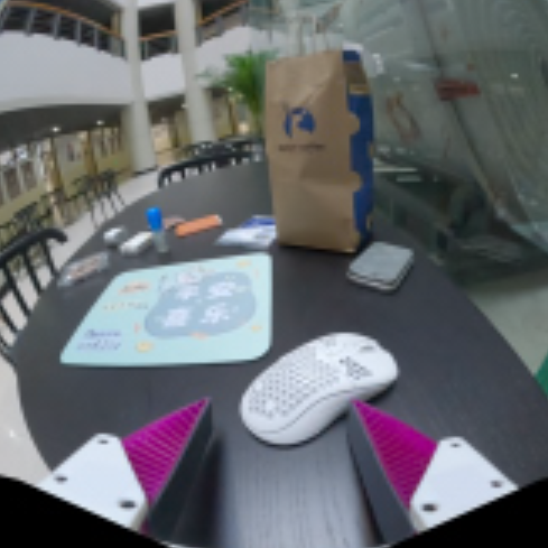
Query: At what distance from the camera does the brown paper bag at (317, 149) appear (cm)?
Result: I'd say 35.0 cm.
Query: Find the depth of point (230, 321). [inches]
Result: Point (230, 321) sits about 12.2 in away.
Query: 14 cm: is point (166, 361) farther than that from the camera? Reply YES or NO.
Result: YES
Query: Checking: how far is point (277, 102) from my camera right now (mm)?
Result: About 348 mm.
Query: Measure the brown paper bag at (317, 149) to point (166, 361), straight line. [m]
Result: About 0.303 m apart.
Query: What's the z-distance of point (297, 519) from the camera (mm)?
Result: 127 mm.
